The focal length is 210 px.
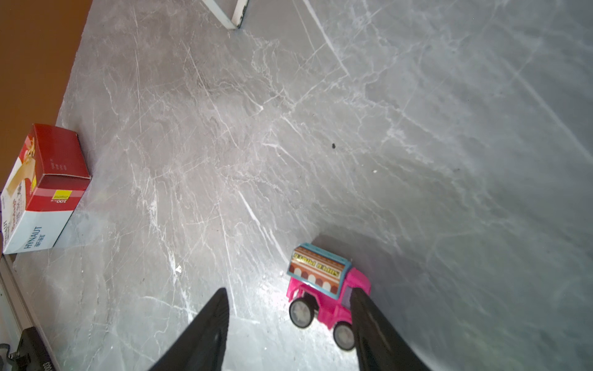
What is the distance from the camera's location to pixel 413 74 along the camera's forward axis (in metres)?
0.124

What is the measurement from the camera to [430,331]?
4.15 inches

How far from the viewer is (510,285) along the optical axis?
3.74 inches

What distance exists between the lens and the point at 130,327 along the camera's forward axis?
0.209m

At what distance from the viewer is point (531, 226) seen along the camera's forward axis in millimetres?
94

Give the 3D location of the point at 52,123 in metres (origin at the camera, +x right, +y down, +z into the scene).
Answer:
(-0.426, -0.093, 0.375)

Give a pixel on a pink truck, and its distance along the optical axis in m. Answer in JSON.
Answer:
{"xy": [320, 273], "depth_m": 0.105}

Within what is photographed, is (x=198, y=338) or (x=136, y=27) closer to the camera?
(x=198, y=338)

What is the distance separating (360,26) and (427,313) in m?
0.168

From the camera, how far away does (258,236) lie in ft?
0.513

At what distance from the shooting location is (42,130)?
284 mm

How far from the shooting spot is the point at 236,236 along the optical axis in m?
0.165

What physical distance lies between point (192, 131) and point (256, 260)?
0.132 meters

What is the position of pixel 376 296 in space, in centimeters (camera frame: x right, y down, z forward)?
(5.0, 6.2, 11.8)

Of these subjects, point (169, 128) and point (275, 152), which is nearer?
point (275, 152)

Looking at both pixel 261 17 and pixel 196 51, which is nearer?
pixel 261 17

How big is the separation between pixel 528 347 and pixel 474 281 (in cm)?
2.8

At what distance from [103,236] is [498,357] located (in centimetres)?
35.7
